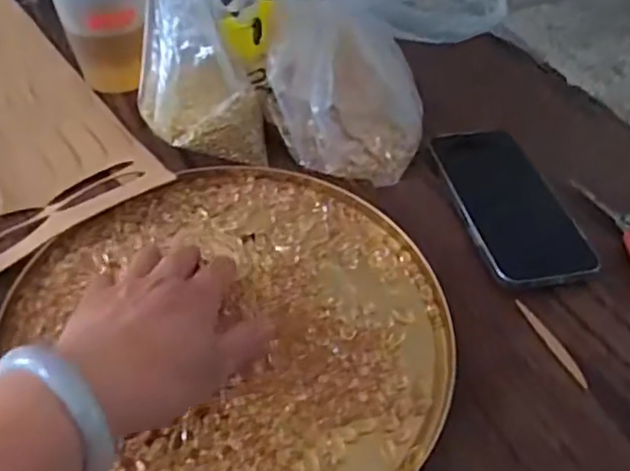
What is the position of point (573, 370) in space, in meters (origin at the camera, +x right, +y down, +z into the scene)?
(0.164, 0.086, 0.391)

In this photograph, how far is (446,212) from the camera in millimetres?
466

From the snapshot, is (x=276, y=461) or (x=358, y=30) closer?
(x=276, y=461)

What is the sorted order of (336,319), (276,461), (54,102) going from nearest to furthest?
(276,461)
(336,319)
(54,102)

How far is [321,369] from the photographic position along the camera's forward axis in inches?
14.75

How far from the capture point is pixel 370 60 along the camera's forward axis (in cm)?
48.3

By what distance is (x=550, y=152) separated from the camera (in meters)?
0.521

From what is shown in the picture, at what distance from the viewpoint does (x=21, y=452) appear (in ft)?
0.844

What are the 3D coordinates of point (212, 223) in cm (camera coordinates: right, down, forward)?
(-7.5, -0.9, 44.8)

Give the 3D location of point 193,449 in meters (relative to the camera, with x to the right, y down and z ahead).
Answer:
(-0.068, 0.120, 0.340)

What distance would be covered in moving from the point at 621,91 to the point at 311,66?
1605mm

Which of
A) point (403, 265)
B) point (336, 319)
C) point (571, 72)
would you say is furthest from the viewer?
point (571, 72)

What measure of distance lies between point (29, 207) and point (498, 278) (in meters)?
0.345

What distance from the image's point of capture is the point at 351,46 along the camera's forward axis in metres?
0.473

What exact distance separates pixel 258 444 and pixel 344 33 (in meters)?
0.305

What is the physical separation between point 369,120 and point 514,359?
0.213 m

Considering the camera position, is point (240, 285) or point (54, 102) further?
point (54, 102)

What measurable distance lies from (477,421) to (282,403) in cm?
11.8

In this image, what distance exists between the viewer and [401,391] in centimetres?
37.0

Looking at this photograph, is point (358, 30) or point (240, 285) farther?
point (358, 30)

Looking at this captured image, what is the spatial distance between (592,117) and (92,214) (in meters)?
0.437

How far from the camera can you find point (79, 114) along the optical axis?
0.530m

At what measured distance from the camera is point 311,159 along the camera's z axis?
49.6 centimetres
